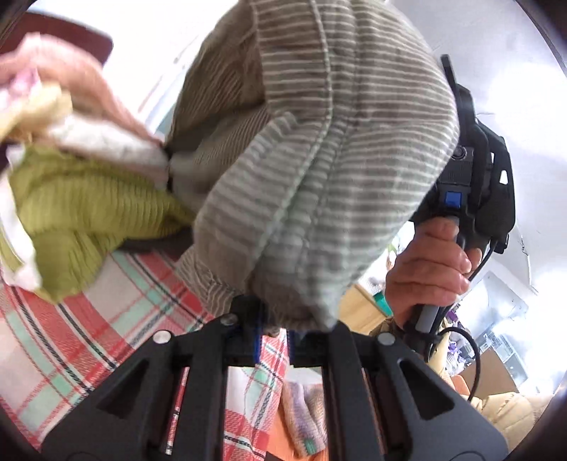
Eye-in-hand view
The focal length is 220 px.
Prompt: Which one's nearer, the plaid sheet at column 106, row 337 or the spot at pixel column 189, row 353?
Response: The spot at pixel column 189, row 353 is closer to the camera.

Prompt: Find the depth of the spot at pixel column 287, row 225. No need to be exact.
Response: 7 centimetres.

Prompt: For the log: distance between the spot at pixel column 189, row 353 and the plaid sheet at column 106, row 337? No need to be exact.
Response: Best guess: 22 centimetres.

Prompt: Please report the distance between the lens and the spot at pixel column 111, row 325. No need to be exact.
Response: The depth is 19 centimetres.

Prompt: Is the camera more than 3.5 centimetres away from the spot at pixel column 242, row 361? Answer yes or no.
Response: Yes.

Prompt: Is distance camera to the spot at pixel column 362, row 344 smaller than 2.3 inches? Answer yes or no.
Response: No.

